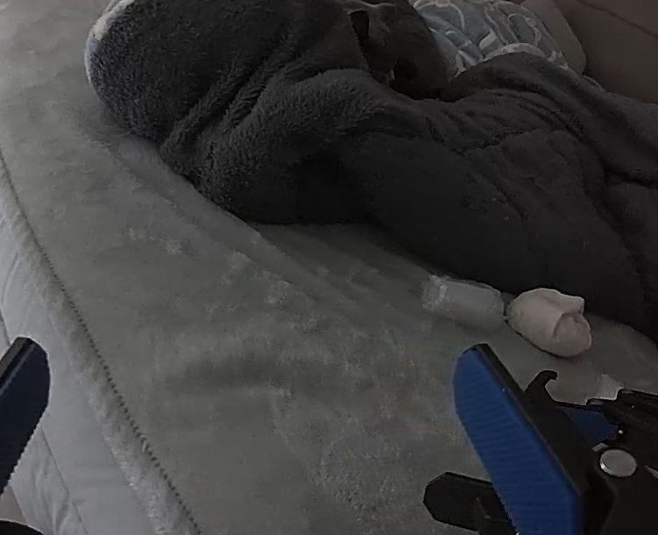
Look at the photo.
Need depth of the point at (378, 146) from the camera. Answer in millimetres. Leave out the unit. 378
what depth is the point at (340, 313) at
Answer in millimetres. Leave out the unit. 347
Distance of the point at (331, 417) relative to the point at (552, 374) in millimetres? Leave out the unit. 174
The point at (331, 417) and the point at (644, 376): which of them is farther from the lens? point at (644, 376)
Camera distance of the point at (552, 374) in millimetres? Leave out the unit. 352
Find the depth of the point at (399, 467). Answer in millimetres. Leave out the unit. 259
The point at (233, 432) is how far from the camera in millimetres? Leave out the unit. 249
